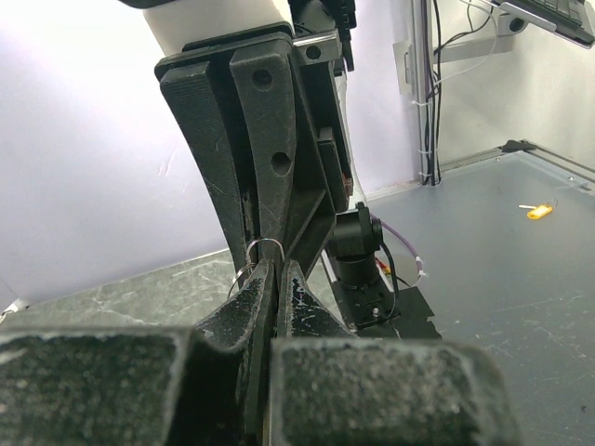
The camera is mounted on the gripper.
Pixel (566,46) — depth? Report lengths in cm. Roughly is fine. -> 80 cm
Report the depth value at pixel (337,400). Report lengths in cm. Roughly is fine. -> 3 cm
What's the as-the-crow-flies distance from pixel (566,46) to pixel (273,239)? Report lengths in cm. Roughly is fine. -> 97 cm
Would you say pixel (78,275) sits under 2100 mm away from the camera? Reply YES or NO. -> YES
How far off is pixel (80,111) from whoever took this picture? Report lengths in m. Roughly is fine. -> 0.69 m
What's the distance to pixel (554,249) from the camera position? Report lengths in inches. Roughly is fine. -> 22 in
